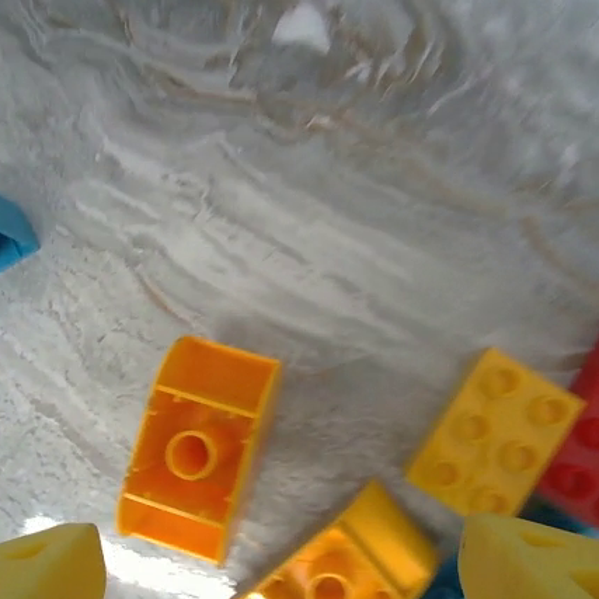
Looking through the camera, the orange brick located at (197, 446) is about 0.153 metres away.
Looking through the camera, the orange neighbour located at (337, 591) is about 0.162 metres away.
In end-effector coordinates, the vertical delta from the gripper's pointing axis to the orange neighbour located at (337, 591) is 0.066 metres down.
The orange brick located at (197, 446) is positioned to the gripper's left.
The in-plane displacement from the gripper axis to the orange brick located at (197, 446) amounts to 0.023 metres left and 0.021 metres down.
